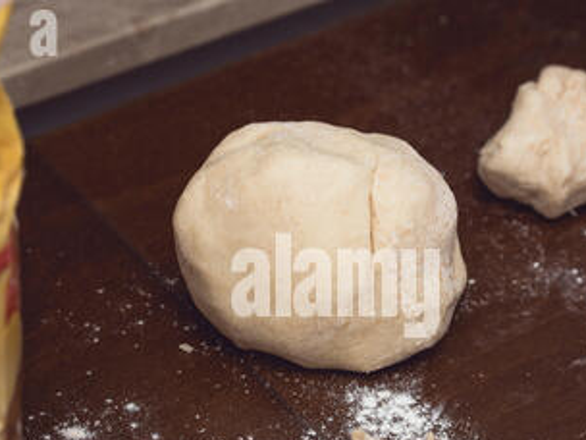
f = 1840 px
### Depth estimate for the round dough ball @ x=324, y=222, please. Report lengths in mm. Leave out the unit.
863

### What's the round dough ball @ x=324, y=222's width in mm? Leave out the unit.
140

